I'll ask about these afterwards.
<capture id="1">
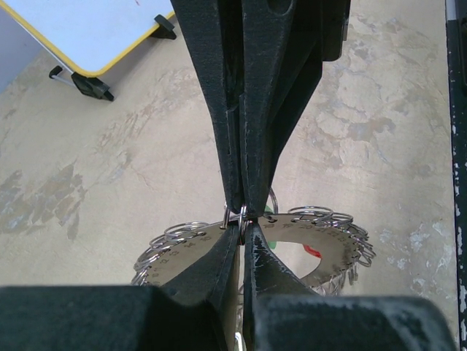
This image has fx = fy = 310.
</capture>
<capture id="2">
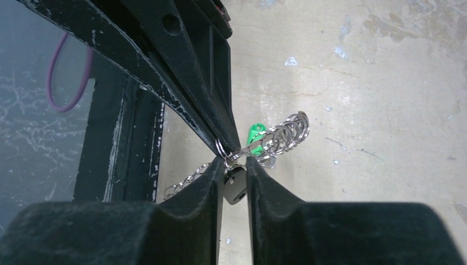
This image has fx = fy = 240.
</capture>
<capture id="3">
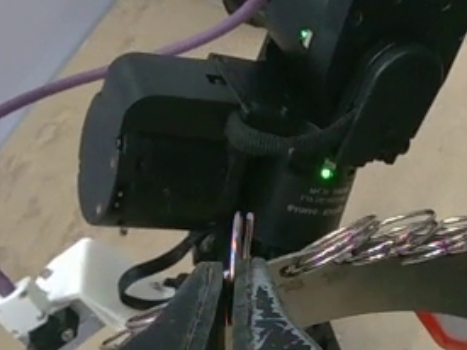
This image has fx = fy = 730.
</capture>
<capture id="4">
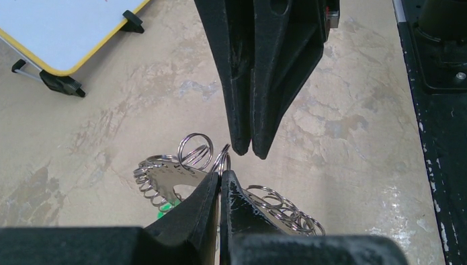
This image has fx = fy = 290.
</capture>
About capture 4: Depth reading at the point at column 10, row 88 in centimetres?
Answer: 46.2 cm
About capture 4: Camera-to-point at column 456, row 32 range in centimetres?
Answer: 32.9 cm
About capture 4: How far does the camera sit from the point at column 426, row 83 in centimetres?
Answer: 32.1 cm
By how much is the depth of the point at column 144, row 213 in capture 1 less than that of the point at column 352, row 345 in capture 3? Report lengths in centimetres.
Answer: 11.6 cm
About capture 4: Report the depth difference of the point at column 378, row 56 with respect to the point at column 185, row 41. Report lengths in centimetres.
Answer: -8.3 cm
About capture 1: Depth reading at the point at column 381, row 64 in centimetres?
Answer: 35.7 cm
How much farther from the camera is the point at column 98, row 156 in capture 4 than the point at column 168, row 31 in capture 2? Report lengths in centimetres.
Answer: 24.1 cm
